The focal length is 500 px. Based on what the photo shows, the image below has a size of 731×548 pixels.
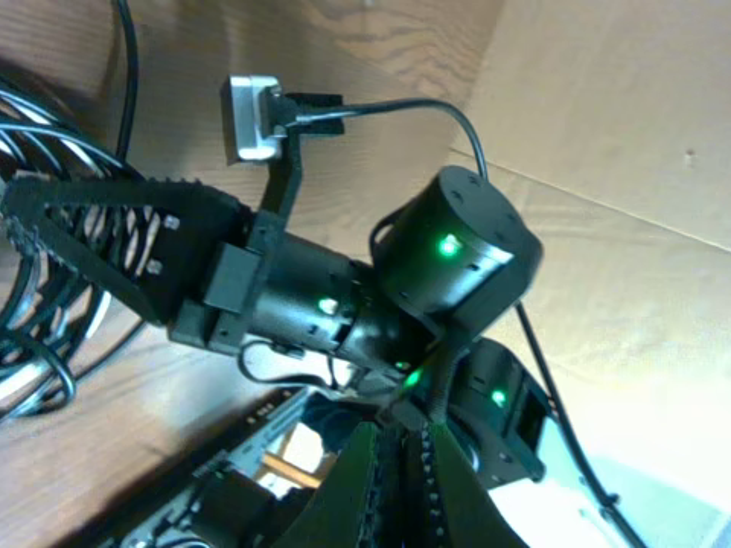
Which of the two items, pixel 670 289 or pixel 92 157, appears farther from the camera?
pixel 670 289

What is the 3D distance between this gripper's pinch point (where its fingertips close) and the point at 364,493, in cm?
2.9

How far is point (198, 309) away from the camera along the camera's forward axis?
0.208 metres

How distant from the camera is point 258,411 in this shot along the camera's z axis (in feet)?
1.888

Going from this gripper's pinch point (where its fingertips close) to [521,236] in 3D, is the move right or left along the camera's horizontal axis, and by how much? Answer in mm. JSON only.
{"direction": "right", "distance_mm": 70}

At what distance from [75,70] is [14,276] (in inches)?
3.96

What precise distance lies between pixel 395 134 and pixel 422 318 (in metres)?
0.428

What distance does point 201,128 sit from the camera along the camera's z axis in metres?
0.316

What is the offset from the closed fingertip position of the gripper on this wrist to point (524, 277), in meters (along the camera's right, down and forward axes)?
(0.067, -0.032, 0.126)

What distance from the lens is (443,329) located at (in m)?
0.246

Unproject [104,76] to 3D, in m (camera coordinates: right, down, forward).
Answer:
(-0.124, -0.094, 0.244)

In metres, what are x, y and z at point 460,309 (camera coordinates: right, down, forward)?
(0.046, 0.017, 0.235)

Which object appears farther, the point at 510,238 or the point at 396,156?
the point at 396,156

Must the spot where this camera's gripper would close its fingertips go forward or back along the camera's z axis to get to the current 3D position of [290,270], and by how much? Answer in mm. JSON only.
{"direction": "forward", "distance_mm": 144}

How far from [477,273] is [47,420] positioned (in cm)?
26.7

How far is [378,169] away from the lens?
0.618 meters

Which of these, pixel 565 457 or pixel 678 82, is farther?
pixel 678 82

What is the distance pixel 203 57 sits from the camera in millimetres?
293

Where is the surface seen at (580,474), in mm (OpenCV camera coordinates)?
(130, 121, 288)

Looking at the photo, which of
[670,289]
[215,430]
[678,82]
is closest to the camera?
[215,430]

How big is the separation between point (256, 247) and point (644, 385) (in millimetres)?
835

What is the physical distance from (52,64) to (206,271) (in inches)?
4.40

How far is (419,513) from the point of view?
0.075m

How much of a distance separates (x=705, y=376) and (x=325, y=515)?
3.061 feet

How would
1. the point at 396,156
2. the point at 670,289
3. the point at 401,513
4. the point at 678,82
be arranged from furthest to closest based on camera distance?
the point at 670,289 → the point at 678,82 → the point at 396,156 → the point at 401,513

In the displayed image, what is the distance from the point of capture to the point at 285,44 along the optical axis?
354 millimetres

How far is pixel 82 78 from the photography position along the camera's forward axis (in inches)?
9.28
